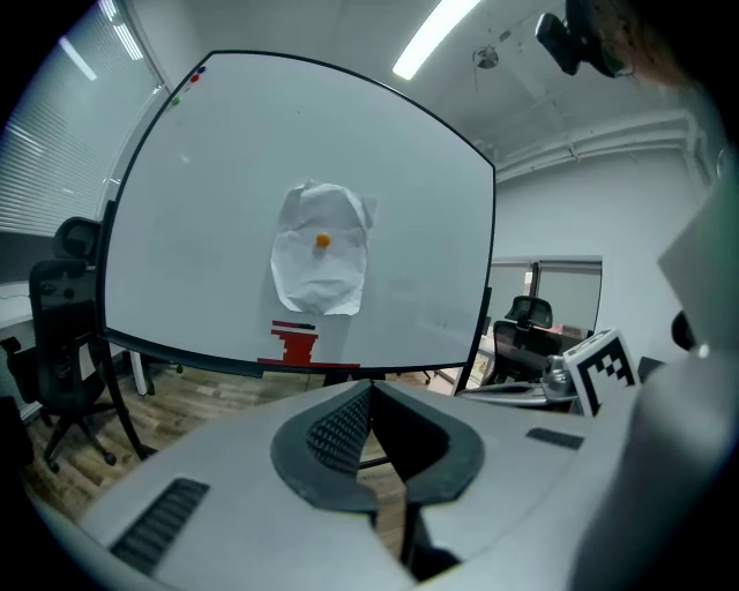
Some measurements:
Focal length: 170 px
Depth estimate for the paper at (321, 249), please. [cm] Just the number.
36.8
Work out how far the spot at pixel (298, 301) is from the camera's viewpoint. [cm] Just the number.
35.4
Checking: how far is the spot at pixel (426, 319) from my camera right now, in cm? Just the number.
50.6
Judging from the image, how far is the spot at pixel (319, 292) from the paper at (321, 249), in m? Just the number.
0.094
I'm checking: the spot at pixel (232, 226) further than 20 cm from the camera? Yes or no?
Yes
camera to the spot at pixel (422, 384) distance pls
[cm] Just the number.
204.8
